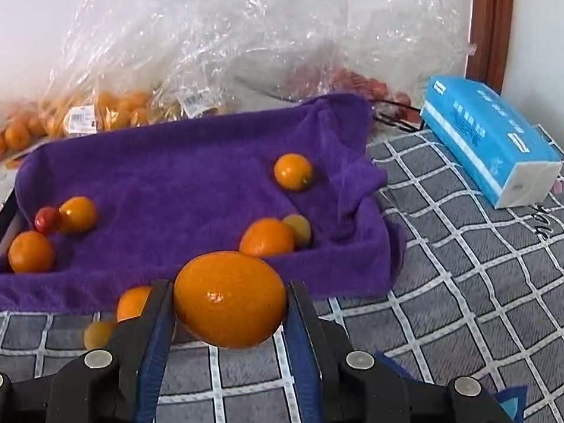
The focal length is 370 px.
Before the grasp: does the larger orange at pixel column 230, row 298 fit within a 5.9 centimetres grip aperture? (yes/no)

Yes.

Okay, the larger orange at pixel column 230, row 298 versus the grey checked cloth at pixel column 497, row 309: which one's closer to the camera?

The larger orange is nearer.

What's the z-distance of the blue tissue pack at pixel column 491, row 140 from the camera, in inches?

The camera is 10.3 inches from the blue tissue pack at pixel column 491, row 140.

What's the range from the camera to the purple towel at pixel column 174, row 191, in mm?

The purple towel at pixel column 174, row 191 sits about 346 millimetres away.

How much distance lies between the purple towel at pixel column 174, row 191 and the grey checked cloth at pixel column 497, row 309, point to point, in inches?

They're about 11.6 inches apart.

